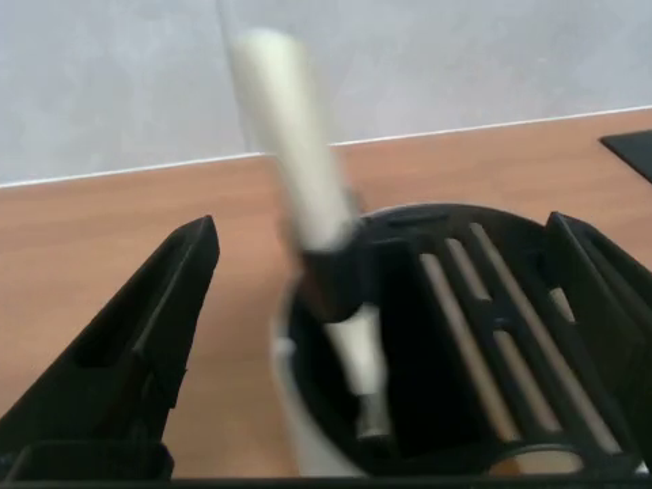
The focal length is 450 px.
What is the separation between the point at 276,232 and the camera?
526mm

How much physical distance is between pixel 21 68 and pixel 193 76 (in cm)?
20.1

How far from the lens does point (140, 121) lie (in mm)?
628

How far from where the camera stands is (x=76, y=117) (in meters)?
0.610

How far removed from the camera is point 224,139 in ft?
2.197

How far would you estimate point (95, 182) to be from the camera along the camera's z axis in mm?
619

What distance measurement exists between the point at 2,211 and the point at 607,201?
77.8cm

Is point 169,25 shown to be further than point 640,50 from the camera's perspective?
No

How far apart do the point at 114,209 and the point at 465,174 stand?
1.537ft

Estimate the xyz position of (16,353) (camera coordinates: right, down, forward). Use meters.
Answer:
(-0.273, 0.097, 0.402)

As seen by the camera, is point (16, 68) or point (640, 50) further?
point (640, 50)

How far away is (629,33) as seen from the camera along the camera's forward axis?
2.141 feet

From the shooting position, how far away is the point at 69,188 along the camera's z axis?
0.608 metres

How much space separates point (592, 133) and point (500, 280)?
25.82 inches

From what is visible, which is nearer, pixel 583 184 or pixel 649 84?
pixel 583 184

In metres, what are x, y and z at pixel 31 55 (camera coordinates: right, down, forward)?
(-0.353, -0.228, 0.550)

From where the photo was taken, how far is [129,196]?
59.1cm
